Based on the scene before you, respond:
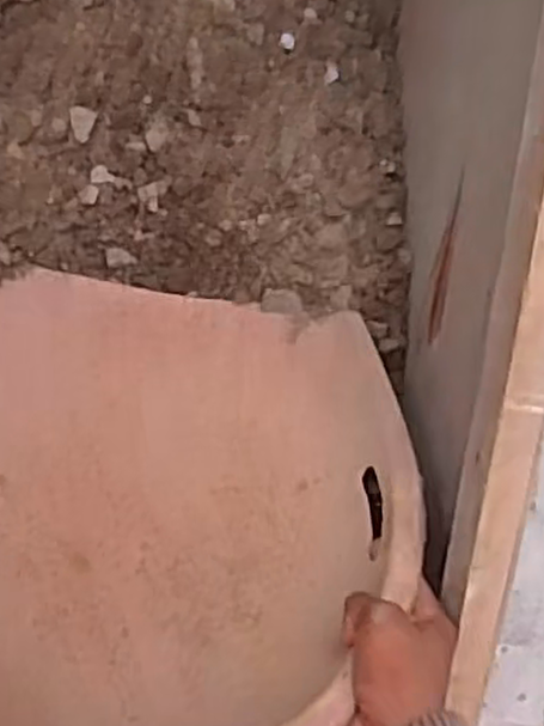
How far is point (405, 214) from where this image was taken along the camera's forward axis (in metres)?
0.820

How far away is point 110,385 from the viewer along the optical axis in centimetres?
77.9

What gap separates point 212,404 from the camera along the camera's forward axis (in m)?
0.790

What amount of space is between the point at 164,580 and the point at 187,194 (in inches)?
13.27

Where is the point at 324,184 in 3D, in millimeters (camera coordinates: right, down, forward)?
(45, -154, 770)

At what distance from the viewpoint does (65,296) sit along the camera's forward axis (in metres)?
0.781

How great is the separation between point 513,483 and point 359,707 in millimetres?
167

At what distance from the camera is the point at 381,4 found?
2.754 feet

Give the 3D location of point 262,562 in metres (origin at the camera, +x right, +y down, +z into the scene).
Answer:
(-0.009, 0.164, 0.731)

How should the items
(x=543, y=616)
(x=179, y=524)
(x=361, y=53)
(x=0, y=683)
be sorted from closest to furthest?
(x=0, y=683) → (x=179, y=524) → (x=361, y=53) → (x=543, y=616)

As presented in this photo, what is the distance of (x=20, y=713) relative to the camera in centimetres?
62.1

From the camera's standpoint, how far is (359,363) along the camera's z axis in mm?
776

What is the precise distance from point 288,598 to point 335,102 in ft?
1.410

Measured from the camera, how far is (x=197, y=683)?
0.666 m

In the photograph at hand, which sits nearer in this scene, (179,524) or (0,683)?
(0,683)

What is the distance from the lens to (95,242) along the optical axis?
0.786 metres

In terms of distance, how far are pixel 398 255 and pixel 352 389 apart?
0.431 feet

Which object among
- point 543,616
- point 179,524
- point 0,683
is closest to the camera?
point 0,683

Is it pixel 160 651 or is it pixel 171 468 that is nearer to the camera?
pixel 160 651

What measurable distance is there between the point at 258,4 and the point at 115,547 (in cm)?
48.7

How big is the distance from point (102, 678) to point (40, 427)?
0.212 m

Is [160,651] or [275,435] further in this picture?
[275,435]

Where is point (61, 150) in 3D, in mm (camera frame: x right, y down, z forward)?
(-179, -181, 741)
